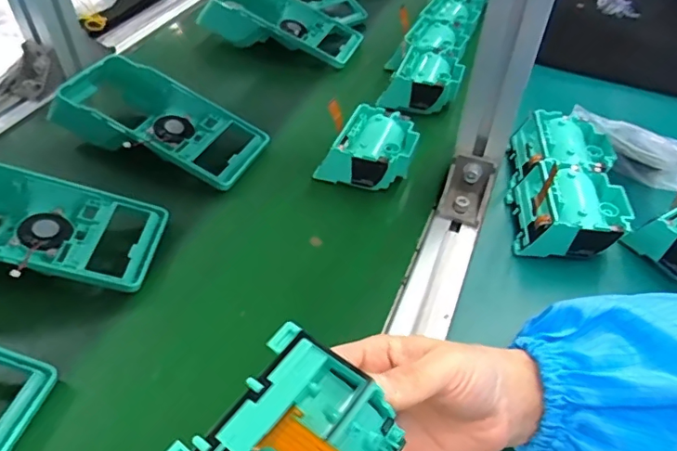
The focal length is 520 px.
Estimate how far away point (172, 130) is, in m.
0.44
